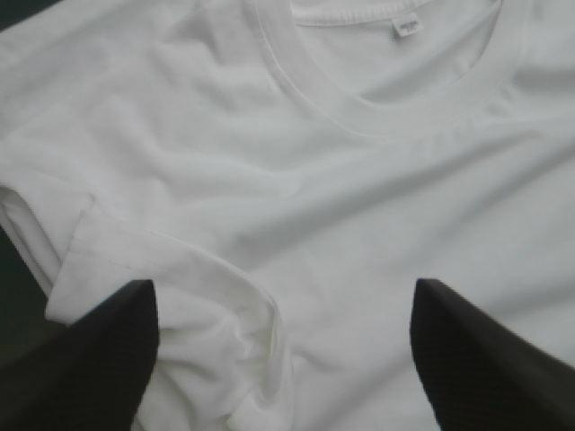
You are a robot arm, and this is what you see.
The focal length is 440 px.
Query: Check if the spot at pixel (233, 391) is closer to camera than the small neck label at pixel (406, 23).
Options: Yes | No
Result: Yes
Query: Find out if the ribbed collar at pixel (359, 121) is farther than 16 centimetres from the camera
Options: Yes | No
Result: Yes
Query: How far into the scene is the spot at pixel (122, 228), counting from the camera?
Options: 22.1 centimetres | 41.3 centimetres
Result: 22.1 centimetres
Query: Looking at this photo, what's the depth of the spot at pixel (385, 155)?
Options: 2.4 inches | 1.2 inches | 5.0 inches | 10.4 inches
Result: 10.4 inches
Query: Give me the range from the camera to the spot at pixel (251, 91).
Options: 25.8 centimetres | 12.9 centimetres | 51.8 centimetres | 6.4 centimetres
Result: 25.8 centimetres
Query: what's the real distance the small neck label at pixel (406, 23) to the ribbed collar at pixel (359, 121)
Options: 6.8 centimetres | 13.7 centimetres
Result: 6.8 centimetres
